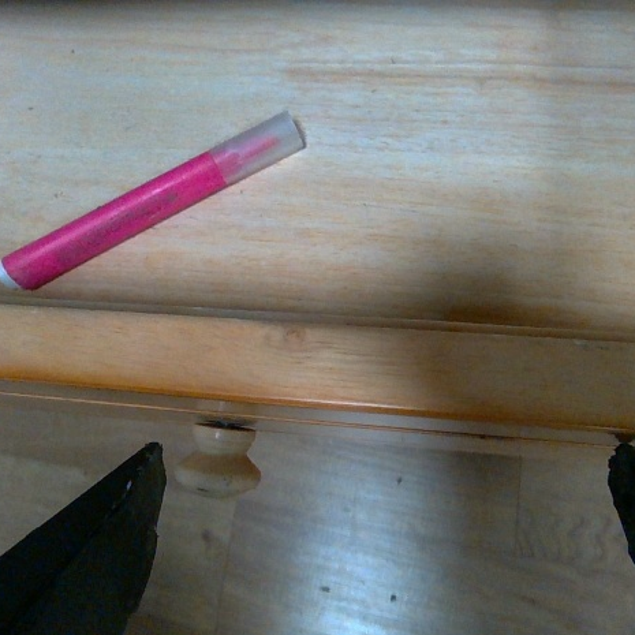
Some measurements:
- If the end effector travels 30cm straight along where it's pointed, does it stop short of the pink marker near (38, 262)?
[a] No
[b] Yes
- [a]
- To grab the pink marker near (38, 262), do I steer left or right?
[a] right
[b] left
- [b]
